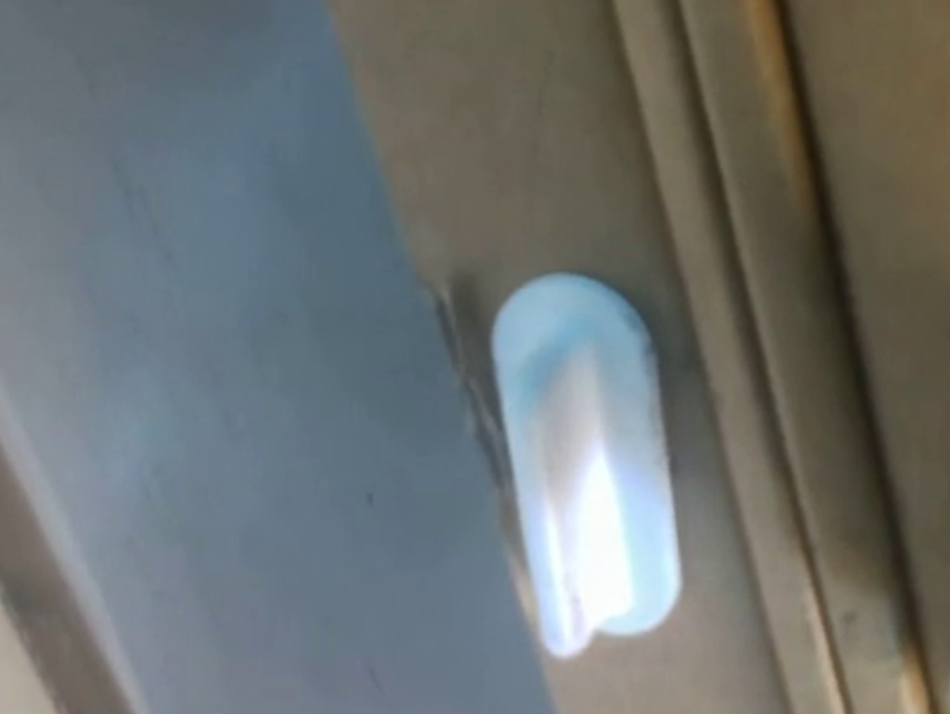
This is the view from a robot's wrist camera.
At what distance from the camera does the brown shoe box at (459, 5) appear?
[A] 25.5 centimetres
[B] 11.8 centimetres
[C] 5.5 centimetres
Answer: B
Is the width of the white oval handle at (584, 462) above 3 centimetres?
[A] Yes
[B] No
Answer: B
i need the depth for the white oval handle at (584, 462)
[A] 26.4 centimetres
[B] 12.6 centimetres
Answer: B
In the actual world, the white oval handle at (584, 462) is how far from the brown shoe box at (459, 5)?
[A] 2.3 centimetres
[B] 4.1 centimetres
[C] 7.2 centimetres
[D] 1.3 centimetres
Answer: B
